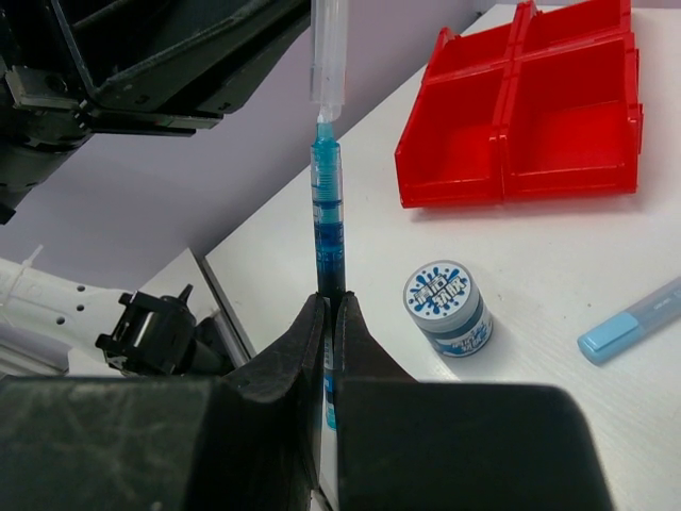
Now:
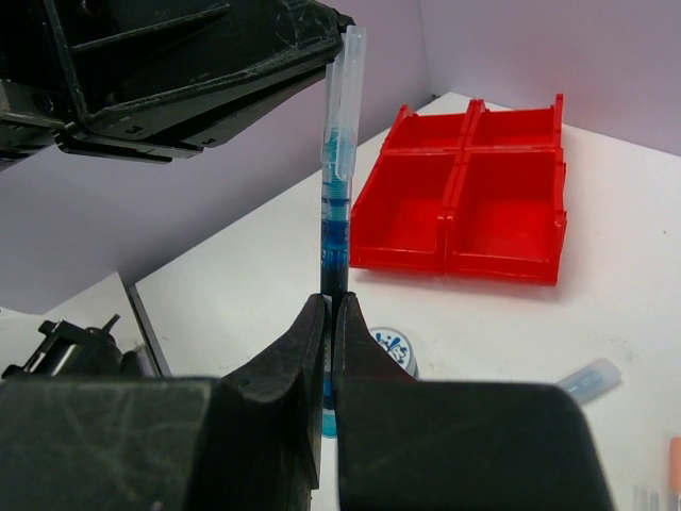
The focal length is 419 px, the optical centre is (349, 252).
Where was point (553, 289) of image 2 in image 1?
[633, 196]
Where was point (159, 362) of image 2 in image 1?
[235, 326]
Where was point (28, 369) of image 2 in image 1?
[116, 338]
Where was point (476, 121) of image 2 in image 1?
[525, 26]
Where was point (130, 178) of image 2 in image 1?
[182, 156]
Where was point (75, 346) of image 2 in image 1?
[152, 314]
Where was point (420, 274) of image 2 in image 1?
[479, 203]
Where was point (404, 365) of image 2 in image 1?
[466, 296]
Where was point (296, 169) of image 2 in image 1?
[340, 120]
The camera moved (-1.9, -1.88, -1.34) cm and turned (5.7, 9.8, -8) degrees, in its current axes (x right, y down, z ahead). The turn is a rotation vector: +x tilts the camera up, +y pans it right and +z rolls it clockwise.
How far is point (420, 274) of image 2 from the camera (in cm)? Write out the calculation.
Match in image 1: (479, 203)
Lens distortion: small
With the camera's turn undone = (479, 203) rotated by (-5.7, -9.8, 8) degrees = (406, 259)
Disparity in y = 259 − 274 = -15 px
Pixels from centre = 259 − 252 = 7 px
Depth = (focal length × move down − pixels from centre × move ahead) ÷ disparity = (419 × (-1.88) − 7 × (-1.34)) ÷ (-15) = (-787.72 − (-9.38)) ÷ (-15) = -778.34 ÷ (-15) = 51.9 cm
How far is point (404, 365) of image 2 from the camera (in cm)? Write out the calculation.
Match in image 1: (466, 296)
Lens distortion: small
With the camera's turn undone = (466, 296) rotated by (-5.7, -9.8, 8) degrees = (383, 347)
Disparity in x = 383 − 404 = -21 px
Pixels from centre = 383 − 349 = 34 px
Depth = (focal length × move right − pixels from centre × move ahead) ÷ disparity = (419 × (-1.9) − 34 × (-1.34)) ÷ (-21) = (-796.1 − (-45.56)) ÷ (-21) = -750.54 ÷ (-21) = 35.7 cm
